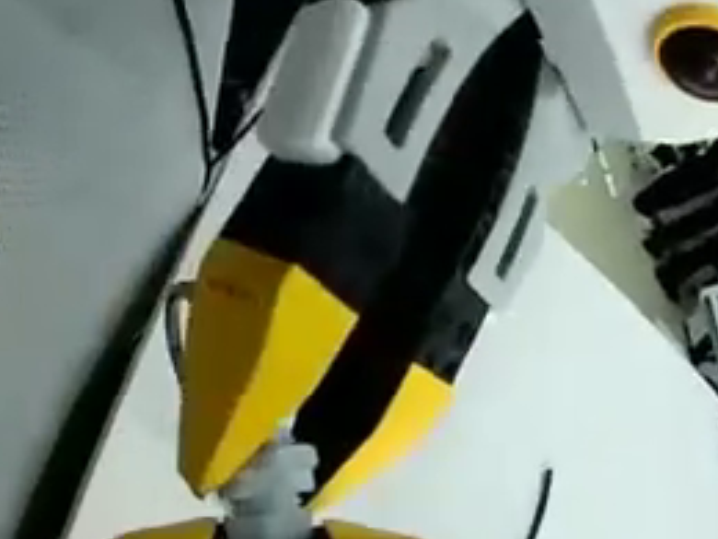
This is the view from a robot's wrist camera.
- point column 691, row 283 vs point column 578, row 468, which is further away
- point column 691, row 283
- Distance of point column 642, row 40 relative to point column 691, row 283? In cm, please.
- 351.2 cm
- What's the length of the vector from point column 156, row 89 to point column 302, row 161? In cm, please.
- 19.0 cm
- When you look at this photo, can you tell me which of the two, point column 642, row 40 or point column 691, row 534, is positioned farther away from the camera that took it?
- point column 691, row 534
